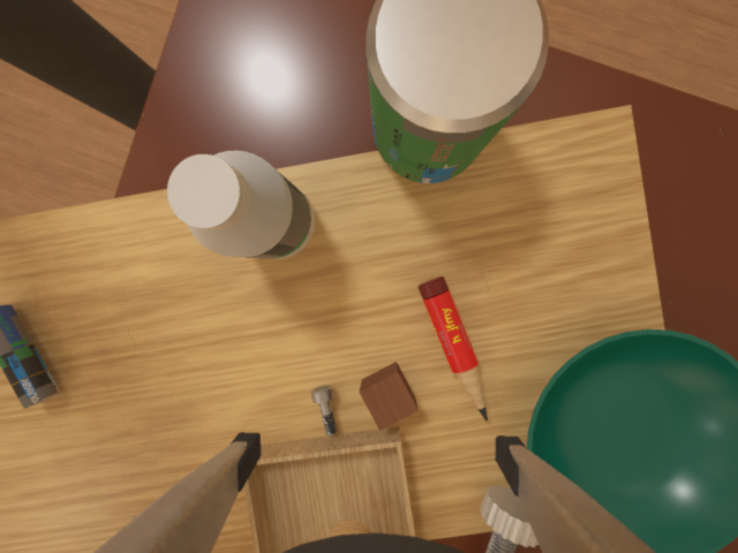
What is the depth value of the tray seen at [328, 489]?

0.275 m.

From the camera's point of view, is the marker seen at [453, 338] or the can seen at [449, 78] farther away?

The marker.

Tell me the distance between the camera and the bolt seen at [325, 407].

0.265 m.

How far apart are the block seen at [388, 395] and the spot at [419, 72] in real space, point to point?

0.179 m.

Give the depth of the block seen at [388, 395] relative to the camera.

0.247 m.

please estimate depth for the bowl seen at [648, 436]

0.264 m.

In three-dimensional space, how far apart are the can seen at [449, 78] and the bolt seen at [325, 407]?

0.206 m.

